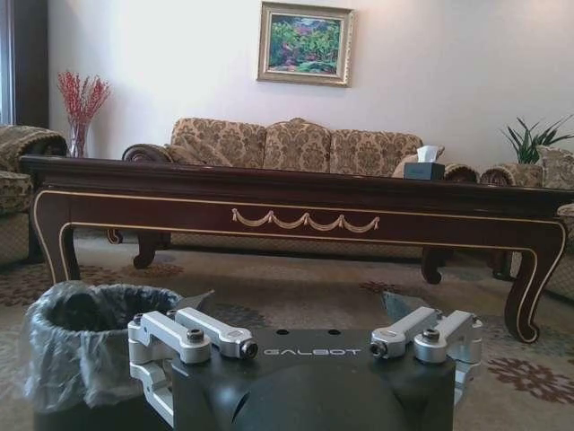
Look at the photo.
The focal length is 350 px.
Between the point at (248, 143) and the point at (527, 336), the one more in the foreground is the point at (527, 336).
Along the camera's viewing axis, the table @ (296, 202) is 3.5 feet out.
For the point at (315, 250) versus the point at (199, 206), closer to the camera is the point at (199, 206).
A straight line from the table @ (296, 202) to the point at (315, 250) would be 4.0 feet long.
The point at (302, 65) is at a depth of 10.0 feet.
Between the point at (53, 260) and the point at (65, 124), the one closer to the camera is the point at (53, 260).
